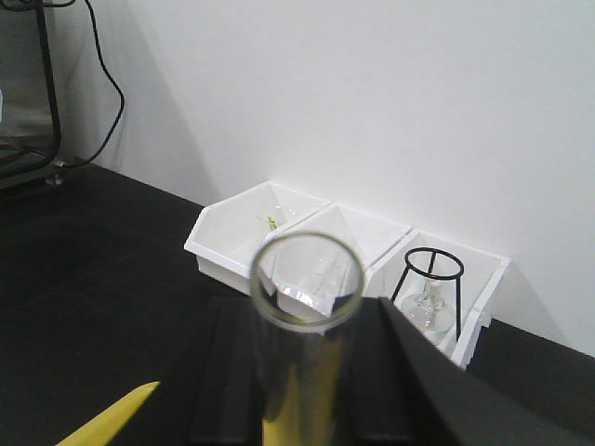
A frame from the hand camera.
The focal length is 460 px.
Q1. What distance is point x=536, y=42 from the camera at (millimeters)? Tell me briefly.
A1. From the viewpoint of this photo, point x=536, y=42 is 607mm away.

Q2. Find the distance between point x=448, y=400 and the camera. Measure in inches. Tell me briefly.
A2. The camera sees point x=448, y=400 at a depth of 2.8in.

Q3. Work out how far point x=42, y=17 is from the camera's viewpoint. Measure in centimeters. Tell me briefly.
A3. The estimated depth of point x=42, y=17 from the camera is 97.7cm.

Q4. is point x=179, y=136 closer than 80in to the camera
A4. yes

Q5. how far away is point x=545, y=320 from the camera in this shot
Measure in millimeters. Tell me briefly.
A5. The range from the camera to point x=545, y=320 is 711mm.

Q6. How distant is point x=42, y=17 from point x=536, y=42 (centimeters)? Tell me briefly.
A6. From point x=536, y=42 to point x=42, y=17 it is 94.4cm.

